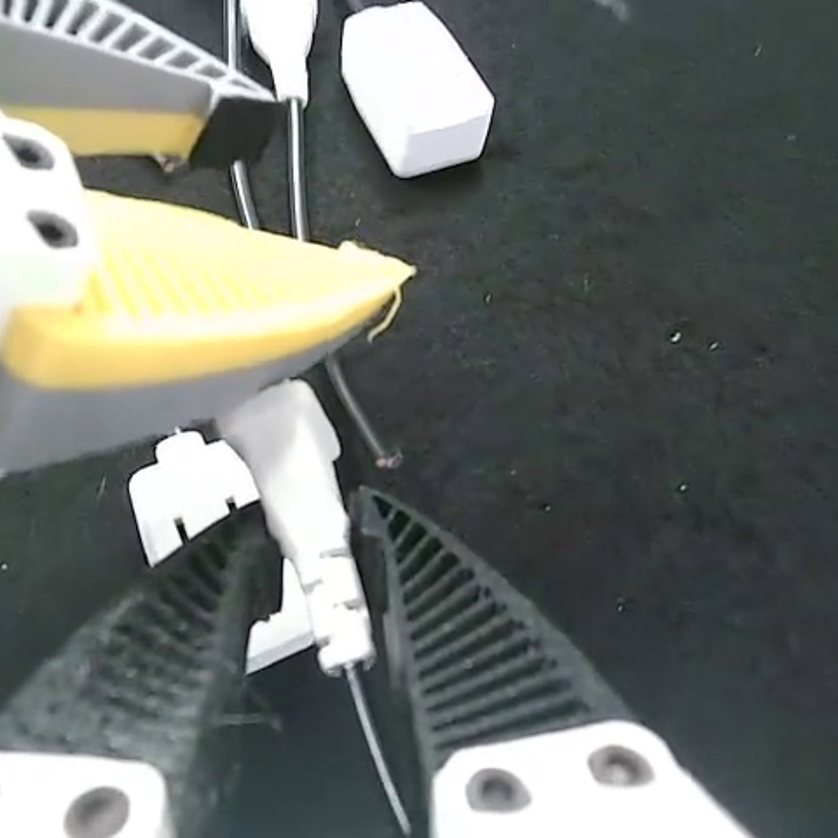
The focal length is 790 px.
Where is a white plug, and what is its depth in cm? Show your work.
Pixel: (421, 96)
Opposite edges: (362, 115), (467, 56)
Span in pixels = √((467 − 362)² + (115 − 56)²) = 120 px
Actual span ≈ 3.4 cm
Depth = focal length × actual span ÷ span in pixels = 790 × 3.4 ÷ 120 = 22.4 cm
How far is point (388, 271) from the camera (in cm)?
12.6
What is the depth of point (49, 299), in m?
0.076
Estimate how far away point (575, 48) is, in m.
0.264
